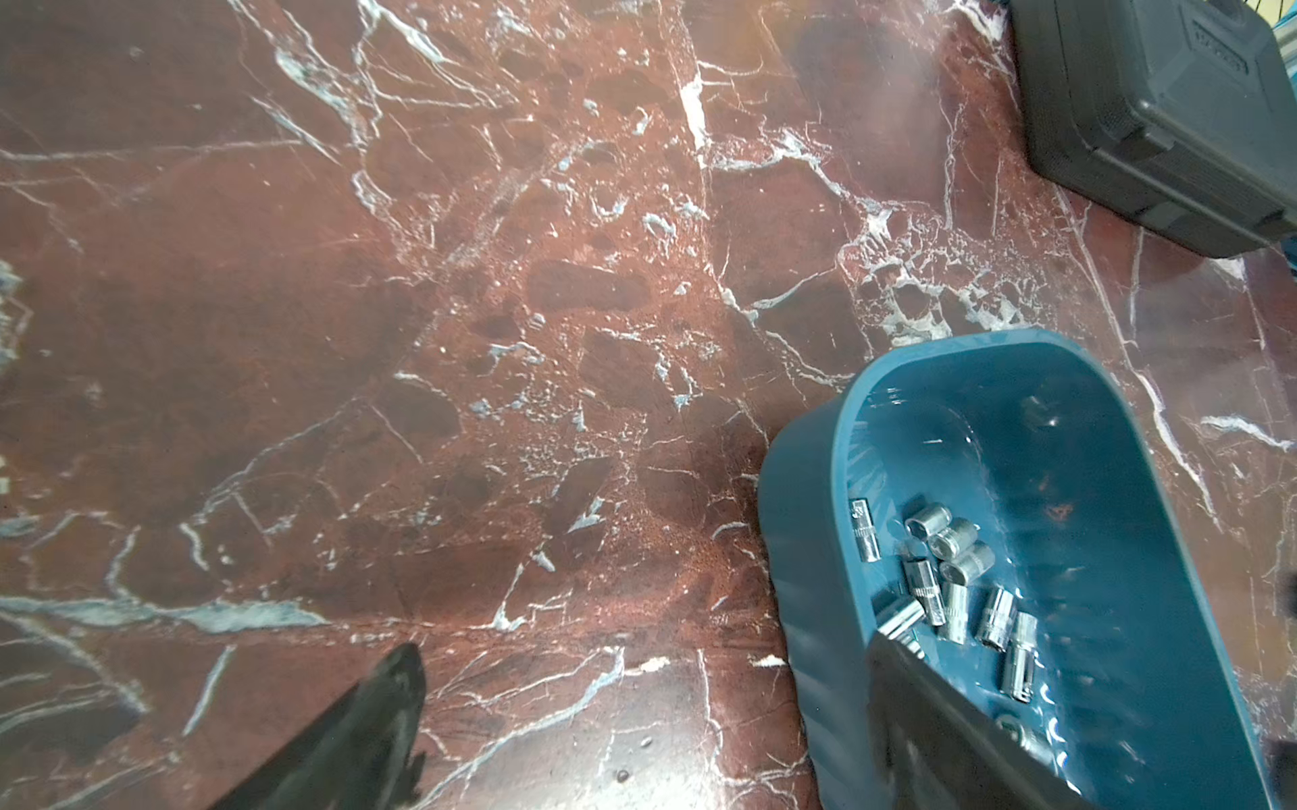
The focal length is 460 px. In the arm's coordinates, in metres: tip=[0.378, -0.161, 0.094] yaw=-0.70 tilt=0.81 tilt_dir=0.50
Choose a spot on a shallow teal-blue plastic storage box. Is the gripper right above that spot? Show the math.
Shallow teal-blue plastic storage box: pixel (983, 423)
Going straight down, the gripper lands at: (572, 611)
Offset right in the picture ≈ 0.210 m
Offset up in the picture ≈ 0.076 m
Picture right, in the arm's axes = (cos(yaw), sin(yaw)) = (cos(-0.70), sin(-0.70)) = (0.765, -0.644)
Picture up, in the arm's axes = (-sin(yaw), cos(yaw)) = (0.644, 0.765)
Move = offset right * picture right + offset up * picture up = 0.210 * (0.765, -0.644) + 0.076 * (0.644, 0.765) = (0.210, -0.077) m
New position = tip + move = (0.378, -0.161) + (0.210, -0.077) = (0.588, -0.238) m
Distance to move = sqrt(0.210^2 + (-0.077)^2) = 0.224 m
Lined up (within 0.02 m)? 0.224 >= 0.02, so no
